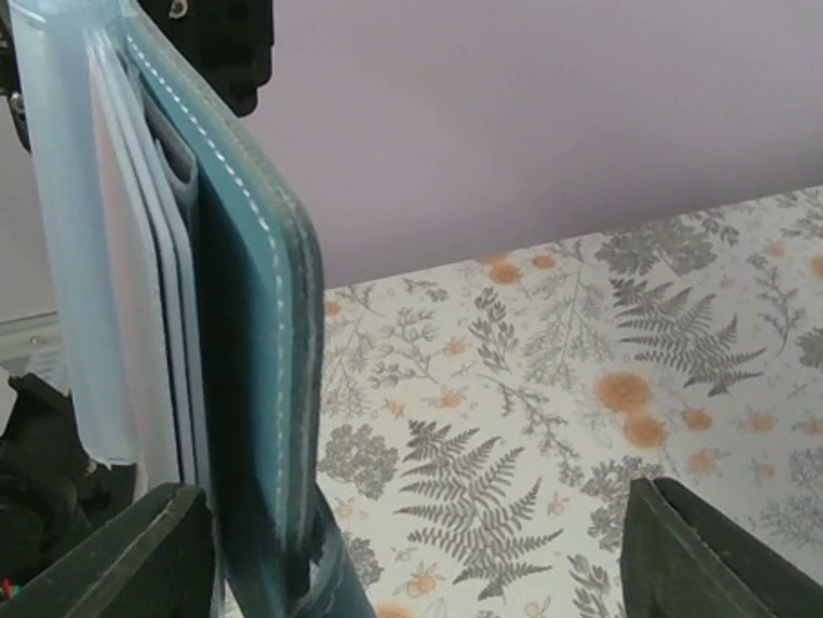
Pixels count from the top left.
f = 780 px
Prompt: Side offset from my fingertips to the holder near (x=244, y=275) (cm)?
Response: left 2.0

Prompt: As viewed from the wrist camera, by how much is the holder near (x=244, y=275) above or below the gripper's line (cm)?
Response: up 3.1

